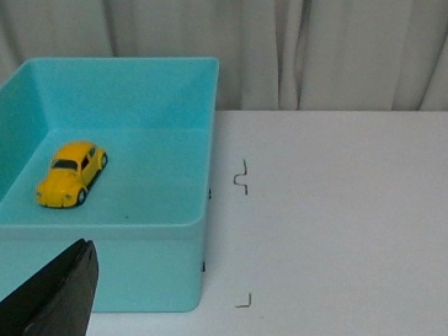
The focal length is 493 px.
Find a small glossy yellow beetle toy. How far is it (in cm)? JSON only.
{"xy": [72, 174], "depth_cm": 48.9}
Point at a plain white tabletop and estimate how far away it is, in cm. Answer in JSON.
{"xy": [404, 244], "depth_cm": 47.7}
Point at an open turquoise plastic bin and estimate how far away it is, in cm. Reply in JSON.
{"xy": [182, 90], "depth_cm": 61.1}
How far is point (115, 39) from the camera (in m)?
0.618
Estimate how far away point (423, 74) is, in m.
0.655
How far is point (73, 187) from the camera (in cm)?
48.7
